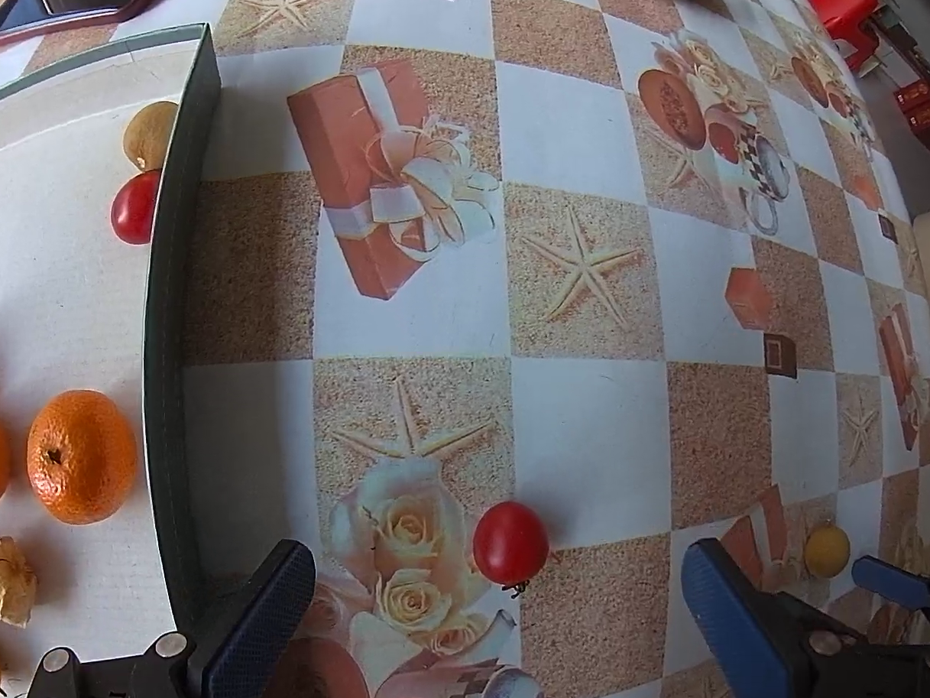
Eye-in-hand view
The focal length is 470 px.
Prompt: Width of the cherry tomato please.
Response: 0.9 inches

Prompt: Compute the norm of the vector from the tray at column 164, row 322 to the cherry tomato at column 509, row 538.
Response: 4.4 inches

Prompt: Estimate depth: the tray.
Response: 3.9 inches

